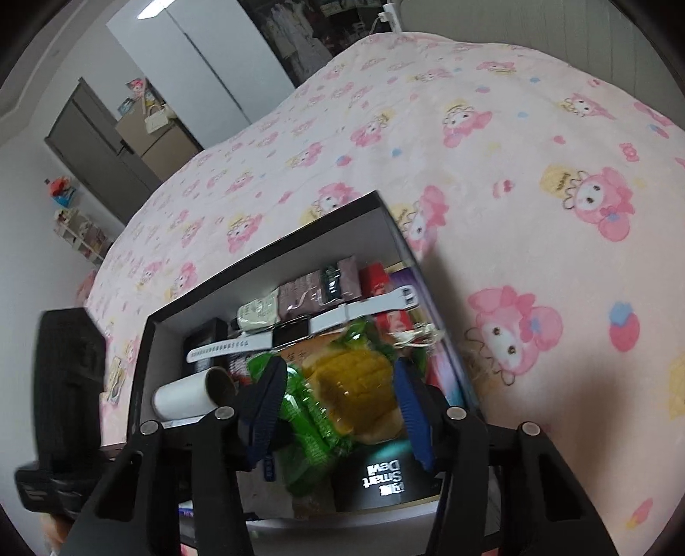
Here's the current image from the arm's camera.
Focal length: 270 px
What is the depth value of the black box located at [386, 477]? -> 133 millimetres.
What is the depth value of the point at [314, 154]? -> 488 millimetres.
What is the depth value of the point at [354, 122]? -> 470 millimetres.
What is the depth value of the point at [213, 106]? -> 1359 millimetres.
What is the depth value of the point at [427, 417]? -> 74 millimetres.
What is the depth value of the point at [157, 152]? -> 1506 millimetres.
